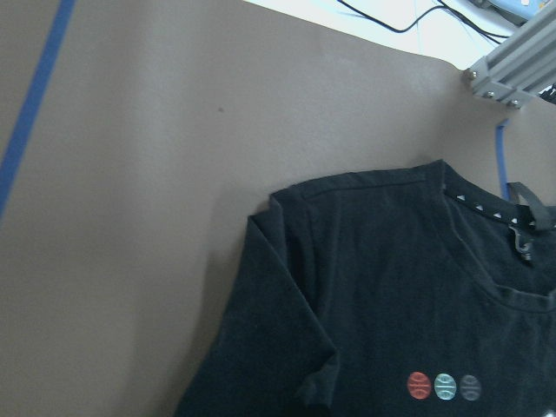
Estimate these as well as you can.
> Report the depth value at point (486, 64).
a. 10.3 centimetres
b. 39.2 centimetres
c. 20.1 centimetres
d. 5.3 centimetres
b
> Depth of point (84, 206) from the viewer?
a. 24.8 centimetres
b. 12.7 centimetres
a
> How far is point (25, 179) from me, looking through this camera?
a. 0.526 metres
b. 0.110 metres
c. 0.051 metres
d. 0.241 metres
d
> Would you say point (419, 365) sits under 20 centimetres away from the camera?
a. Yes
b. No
b
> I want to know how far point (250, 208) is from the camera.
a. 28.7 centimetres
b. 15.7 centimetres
a
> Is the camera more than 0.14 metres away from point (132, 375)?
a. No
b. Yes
b
